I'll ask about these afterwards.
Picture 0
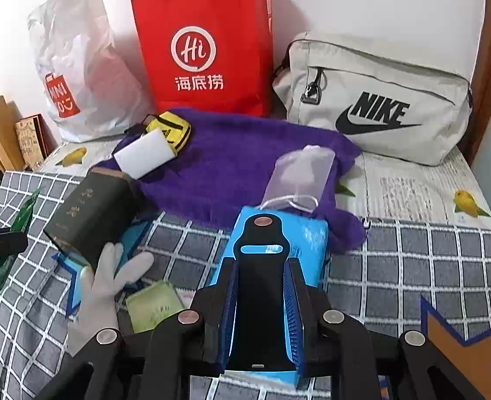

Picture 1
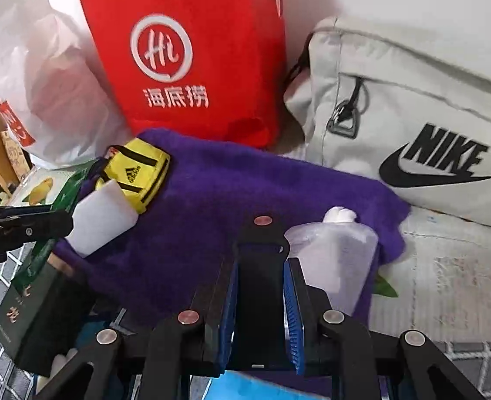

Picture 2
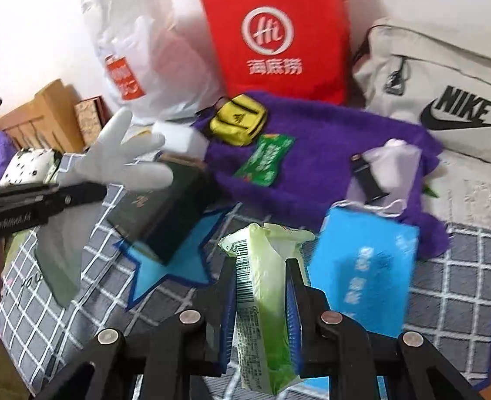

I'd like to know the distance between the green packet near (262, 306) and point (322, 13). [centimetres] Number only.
39.0

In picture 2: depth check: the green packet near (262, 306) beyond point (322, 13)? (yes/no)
No

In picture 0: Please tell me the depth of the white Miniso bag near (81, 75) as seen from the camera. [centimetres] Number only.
38.2

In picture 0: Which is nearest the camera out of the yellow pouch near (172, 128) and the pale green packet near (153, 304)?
pale green packet

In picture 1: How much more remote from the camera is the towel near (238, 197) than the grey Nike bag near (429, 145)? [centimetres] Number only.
9.1

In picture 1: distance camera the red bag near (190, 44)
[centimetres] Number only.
24.5

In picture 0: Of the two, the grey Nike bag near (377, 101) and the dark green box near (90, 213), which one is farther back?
grey Nike bag

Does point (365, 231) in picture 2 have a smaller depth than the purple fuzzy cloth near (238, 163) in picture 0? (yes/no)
Yes

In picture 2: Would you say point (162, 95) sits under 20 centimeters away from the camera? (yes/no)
No

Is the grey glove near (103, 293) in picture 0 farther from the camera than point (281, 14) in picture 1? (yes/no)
No

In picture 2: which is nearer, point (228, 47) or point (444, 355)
point (444, 355)

